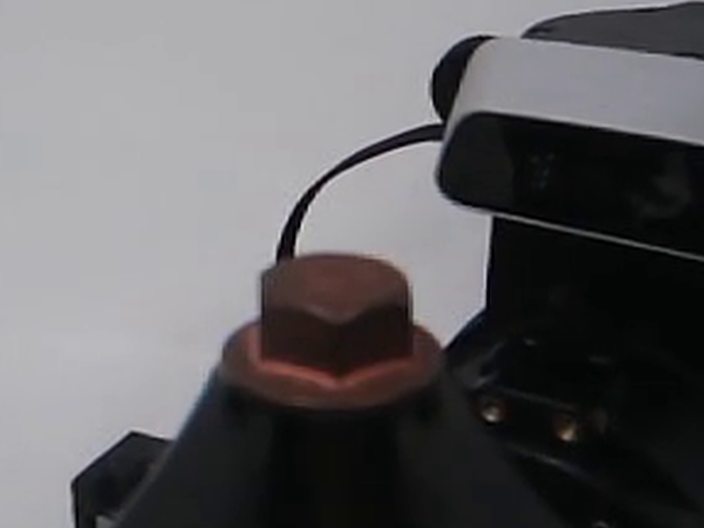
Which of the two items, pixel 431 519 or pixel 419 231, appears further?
pixel 419 231

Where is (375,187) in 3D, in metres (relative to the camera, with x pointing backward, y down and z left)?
(-0.668, -0.043, -0.013)

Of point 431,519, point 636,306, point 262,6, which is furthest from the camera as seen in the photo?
point 262,6

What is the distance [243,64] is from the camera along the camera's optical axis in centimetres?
66.2

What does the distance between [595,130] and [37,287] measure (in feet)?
1.912

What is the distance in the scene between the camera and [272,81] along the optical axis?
2.173ft

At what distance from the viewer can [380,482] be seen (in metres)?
0.100

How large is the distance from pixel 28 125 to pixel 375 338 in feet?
2.077

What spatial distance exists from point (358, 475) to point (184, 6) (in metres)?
0.585

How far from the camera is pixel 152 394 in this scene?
68.1cm

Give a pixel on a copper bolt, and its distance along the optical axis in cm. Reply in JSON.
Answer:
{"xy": [333, 323], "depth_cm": 9.8}

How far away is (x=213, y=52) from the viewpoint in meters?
0.662

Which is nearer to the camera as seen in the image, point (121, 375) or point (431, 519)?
point (431, 519)

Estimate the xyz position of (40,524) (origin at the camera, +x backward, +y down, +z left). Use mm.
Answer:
(-558, 116, 140)

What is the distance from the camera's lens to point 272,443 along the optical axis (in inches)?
3.94

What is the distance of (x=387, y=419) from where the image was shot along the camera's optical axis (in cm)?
10.3

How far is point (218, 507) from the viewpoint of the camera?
0.294 feet

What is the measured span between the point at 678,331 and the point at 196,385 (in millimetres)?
487
